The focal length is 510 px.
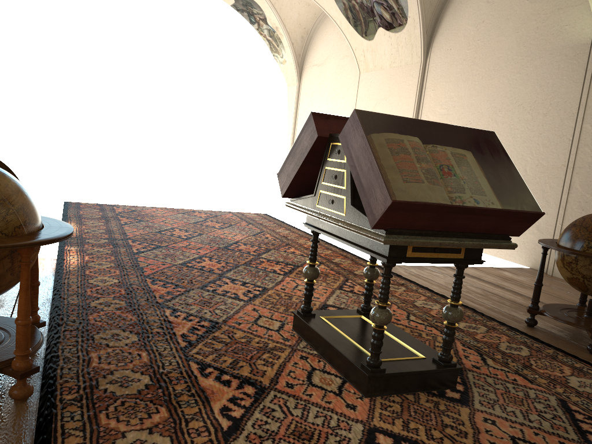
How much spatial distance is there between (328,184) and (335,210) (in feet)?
0.82

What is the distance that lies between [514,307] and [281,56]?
16.1 meters

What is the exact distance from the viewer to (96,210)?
10205 millimetres

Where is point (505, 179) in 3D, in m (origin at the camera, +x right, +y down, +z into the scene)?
(1.47, -0.37, 3.59)

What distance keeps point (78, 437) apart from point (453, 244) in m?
2.50

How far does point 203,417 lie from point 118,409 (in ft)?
1.66

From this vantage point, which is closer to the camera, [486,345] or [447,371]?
[447,371]

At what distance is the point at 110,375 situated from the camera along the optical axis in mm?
3442

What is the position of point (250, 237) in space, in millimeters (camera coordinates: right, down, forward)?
(-818, 91, 9244)

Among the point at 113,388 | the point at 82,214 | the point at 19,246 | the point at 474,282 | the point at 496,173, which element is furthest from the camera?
the point at 82,214

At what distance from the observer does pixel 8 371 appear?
2.99 meters

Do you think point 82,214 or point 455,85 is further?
point 455,85

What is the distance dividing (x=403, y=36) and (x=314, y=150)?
34.0ft

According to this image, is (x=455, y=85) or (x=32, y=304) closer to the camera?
(x=32, y=304)

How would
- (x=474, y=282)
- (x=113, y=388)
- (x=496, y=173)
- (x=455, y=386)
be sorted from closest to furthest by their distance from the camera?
1. (x=113, y=388)
2. (x=496, y=173)
3. (x=455, y=386)
4. (x=474, y=282)

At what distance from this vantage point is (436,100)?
1232 cm

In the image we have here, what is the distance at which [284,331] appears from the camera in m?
4.66

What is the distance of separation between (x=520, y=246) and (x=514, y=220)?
6992 millimetres

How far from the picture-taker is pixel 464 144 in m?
3.67

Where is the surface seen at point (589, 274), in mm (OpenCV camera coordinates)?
(2983, 433, 5202)

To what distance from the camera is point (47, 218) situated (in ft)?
11.8

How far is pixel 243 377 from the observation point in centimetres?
364

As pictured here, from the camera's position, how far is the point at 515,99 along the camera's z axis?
33.2 feet
